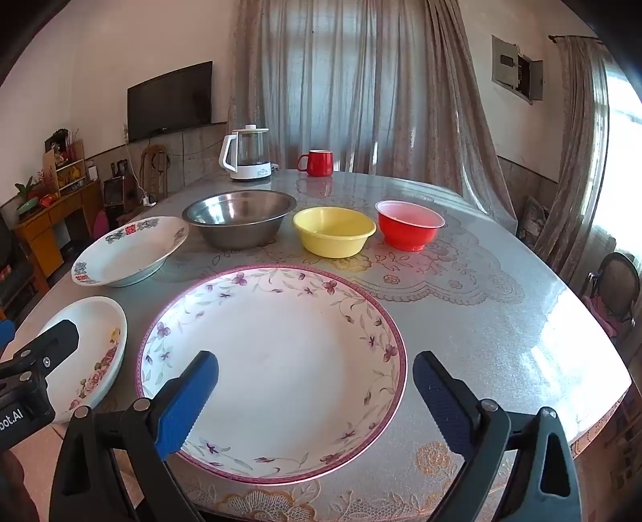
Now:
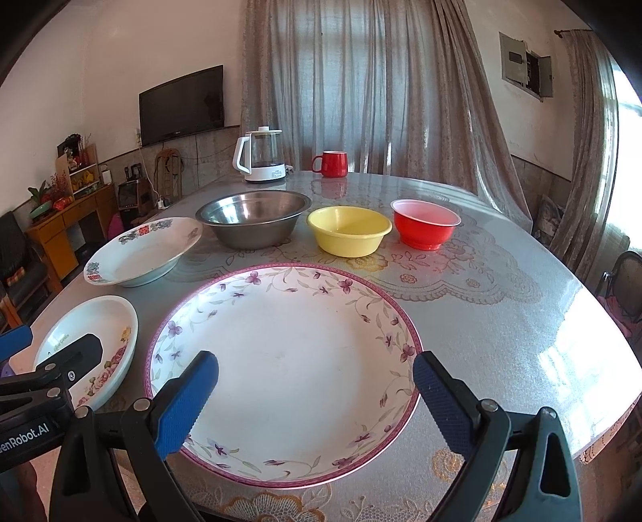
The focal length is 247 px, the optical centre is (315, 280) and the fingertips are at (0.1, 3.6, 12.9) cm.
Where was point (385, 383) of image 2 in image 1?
[369, 382]
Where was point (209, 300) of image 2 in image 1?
[196, 301]
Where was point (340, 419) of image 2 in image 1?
[326, 417]
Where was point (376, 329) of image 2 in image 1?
[359, 330]
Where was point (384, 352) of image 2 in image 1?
[367, 352]
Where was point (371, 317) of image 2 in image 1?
[355, 318]
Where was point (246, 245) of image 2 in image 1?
[232, 245]
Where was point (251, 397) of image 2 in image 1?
[240, 397]
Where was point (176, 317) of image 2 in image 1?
[164, 318]
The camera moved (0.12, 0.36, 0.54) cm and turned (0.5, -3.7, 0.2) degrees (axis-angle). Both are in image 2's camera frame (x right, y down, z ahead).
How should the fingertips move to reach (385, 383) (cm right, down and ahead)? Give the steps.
Match in image 1: (369, 382)
Lens distortion: small
Corrected for the turn = (369, 382) rotated by (-0.5, 3.7, -0.2) degrees = (387, 386)
Shift in y = 386 - 383 = 3 px, too small to triangulate
Depth by eye ~ 16.0 cm
Right of the camera ~ 5.0 cm
Down from the camera ~ 7.4 cm
From the fingertips = (right, down, depth) - fingertips = (5.0, 7.4, 16.0) - (0.1, 3.6, 12.9) = (4.9, 3.8, 3.1) cm
Between the fingers? no
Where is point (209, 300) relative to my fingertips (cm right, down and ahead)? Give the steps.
Match in image 1: (196, 301)
Lens distortion: small
Corrected for the turn = (196, 301) rotated by (-0.5, 3.7, -0.2) degrees = (215, 303)
Shift in x = 215 - 209 = 6 px, too small to triangulate
Depth by eye ~ 22.0 cm
Right of the camera ~ -10.1 cm
Down from the camera ~ 2.0 cm
From the fingertips = (right, down, depth) - fingertips = (-10.1, 2.0, 22.0) - (0.1, 3.6, 12.9) = (-10.2, -1.6, 9.1) cm
Between the fingers? no
